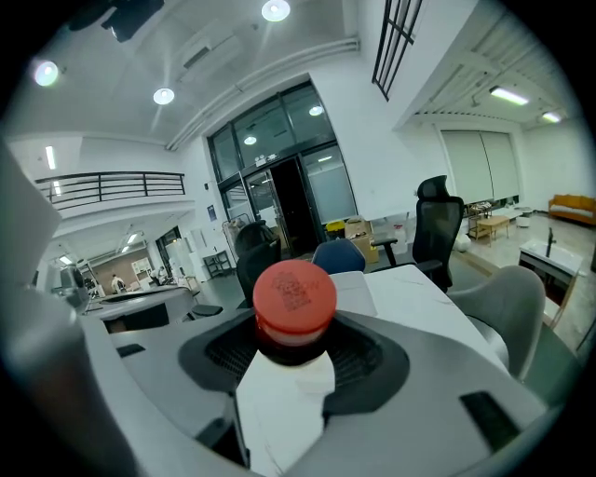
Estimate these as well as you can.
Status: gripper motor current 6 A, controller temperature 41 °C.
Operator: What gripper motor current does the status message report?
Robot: The reported gripper motor current is 6 A.
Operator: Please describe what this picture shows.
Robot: The picture shows a wide-angle view from a gripper in a bright, high-ceilinged indoor space with white walls, tables, chairs and a glazed entrance, with a round-topped object close to the camera.
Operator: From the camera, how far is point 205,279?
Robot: From the viewpoint of this photo, point 205,279 is 3.80 m away.
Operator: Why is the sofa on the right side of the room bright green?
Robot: The sofa is orange, not green.
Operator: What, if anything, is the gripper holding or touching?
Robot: An object with a round red top.
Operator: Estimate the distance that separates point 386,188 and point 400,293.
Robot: Taking depth into account, point 386,188 and point 400,293 are 2.84 m apart.
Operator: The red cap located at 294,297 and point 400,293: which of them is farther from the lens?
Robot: Between the red cap located at 294,297 and point 400,293, the one lying at greater depth is point 400,293.
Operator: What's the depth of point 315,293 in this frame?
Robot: The camera is separated from point 315,293 by 0.11 m.
